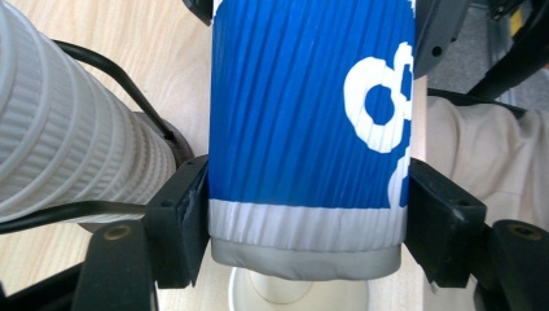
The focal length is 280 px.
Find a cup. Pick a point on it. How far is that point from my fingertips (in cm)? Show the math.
Where the fingertips would meet: pixel (298, 174), depth: about 11.4 cm
Cup: pixel (311, 130), depth: about 6.7 cm
Ahead = object depth - fingertip depth = 6.7 - 11.4 = -4.7 cm
Right of the fingertips: about -0.1 cm
Down from the fingertips: about -1.3 cm
Total distance = sqrt(ahead^2 + right^2 + down^2) = sqrt((-4.7)^2 + (-0.1)^2 + (-1.3)^2) = 4.9 cm
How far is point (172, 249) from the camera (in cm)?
6.9
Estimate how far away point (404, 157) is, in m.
0.07
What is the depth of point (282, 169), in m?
0.07
